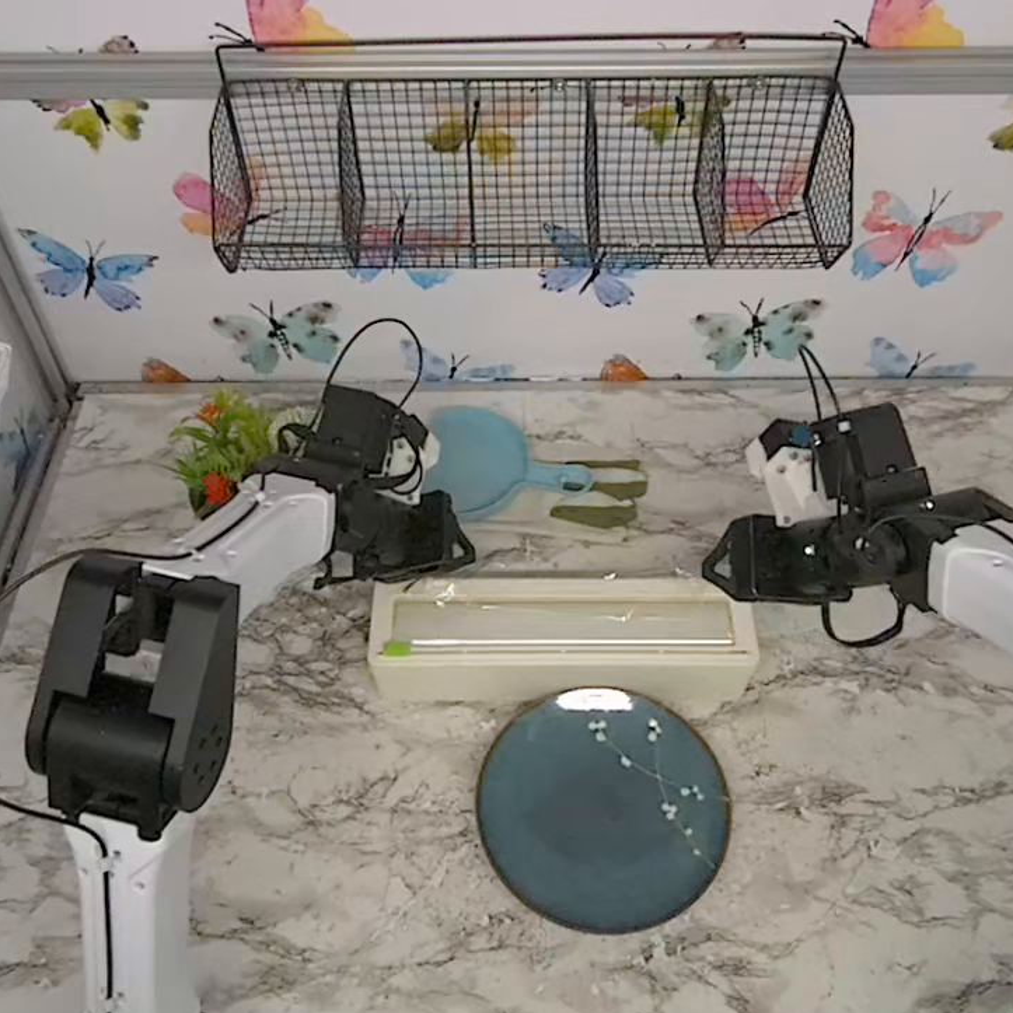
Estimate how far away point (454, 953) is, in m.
0.839
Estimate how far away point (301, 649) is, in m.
1.012
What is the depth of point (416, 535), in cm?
90.4
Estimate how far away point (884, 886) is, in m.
0.871
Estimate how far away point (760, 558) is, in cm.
81.7
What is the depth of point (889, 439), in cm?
73.3
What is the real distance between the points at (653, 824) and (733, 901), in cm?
8.7
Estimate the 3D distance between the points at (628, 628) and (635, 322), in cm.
41.2
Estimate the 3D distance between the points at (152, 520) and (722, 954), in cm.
69.7
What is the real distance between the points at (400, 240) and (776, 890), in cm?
73.0
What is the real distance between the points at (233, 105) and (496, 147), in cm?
24.2
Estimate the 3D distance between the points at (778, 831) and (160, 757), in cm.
56.4
